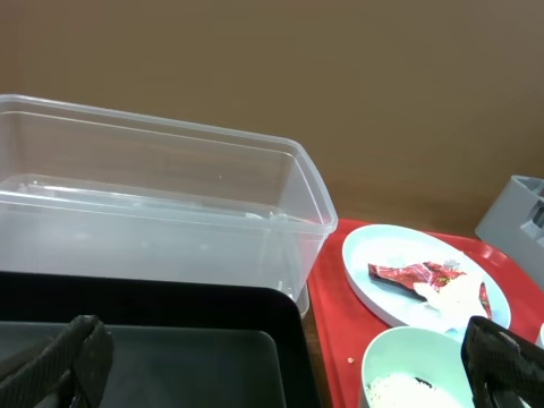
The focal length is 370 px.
Of the pair pixel <495, 85> and pixel <163, 217>, the one farther out is pixel <495, 85>.
Between pixel <274, 172> and pixel <404, 188>, the one that comes first in depth is pixel <274, 172>.
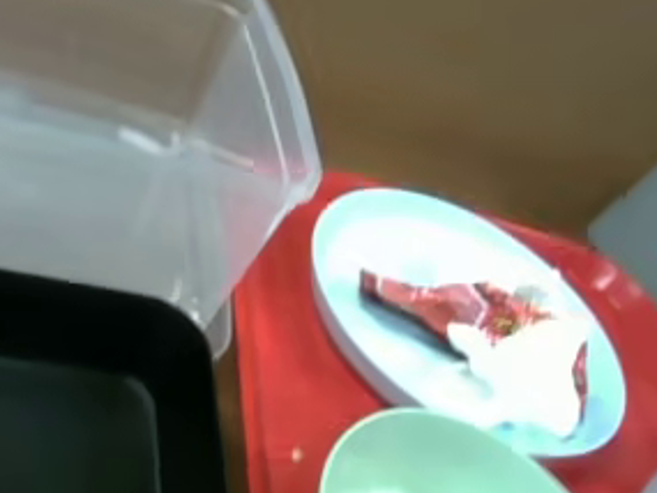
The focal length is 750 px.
Of the pair pixel <8, 109> and pixel <210, 296>, the one farther out is pixel <8, 109>.
Between pixel <540, 286> and pixel <448, 406>, the one that comes first in depth is pixel <448, 406>.
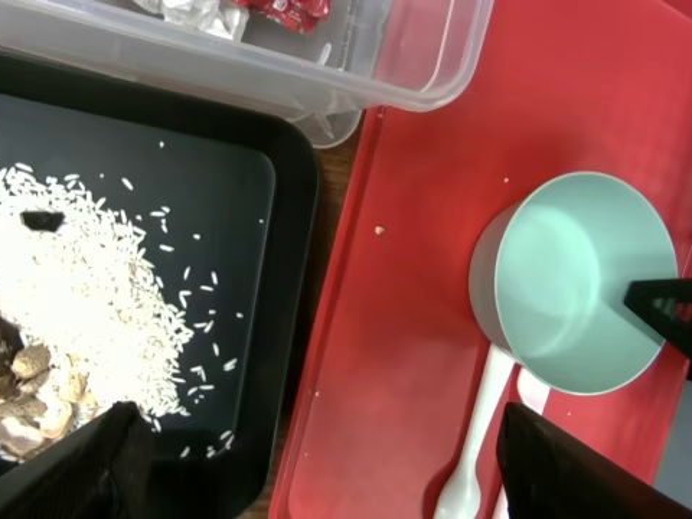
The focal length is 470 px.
Of the pair pixel <438, 414> and pixel <306, 232>, the one farther out is pixel <438, 414>.
Between pixel <646, 250> and pixel <268, 371>, the one that comes first in depth is pixel <268, 371>.
